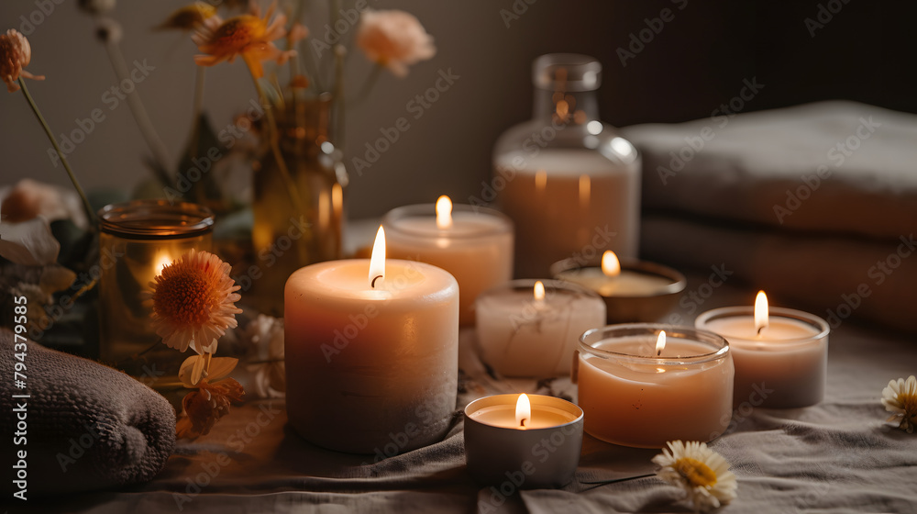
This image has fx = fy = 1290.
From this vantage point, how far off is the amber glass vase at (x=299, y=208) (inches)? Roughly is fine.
That's 28 in.
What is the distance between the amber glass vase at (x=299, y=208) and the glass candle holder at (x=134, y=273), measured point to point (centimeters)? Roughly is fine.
I get 12 cm.
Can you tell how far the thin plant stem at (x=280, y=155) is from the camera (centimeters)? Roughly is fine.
That's 69 cm.
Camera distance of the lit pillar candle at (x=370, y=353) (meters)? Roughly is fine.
I'd estimate 0.57 m.
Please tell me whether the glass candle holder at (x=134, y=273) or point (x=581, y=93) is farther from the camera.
It would be point (x=581, y=93).
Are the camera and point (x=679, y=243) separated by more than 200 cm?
No
